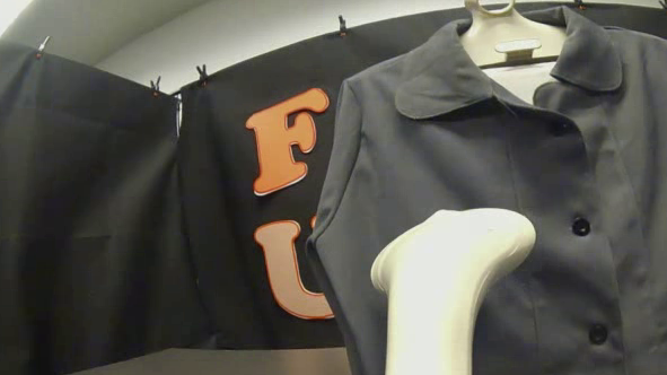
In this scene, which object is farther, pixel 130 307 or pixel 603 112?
pixel 130 307

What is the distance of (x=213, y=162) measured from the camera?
1277 mm

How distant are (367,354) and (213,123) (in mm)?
1235

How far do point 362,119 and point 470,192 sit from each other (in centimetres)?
14.9

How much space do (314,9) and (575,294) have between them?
85.45 inches

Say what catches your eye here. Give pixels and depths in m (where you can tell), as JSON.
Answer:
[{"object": "white hanger", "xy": [509, 32]}, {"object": "dark grey button-up shirt", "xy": [651, 210], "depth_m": 0.222}]

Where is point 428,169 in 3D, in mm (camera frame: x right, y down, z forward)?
(83, -19, 322)

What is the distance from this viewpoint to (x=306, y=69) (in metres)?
1.250

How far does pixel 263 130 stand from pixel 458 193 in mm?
990

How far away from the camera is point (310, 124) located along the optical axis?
113.7 centimetres

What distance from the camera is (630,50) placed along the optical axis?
0.284 m

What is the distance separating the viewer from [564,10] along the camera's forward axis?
0.324m

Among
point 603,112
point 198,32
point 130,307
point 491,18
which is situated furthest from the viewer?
point 198,32

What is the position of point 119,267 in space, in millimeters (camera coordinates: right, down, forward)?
(-665, 224, 963)

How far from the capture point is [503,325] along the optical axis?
245 mm

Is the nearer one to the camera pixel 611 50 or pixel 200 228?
pixel 611 50

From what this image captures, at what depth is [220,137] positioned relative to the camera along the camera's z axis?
50.69 inches

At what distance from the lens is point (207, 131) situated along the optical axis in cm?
132.4
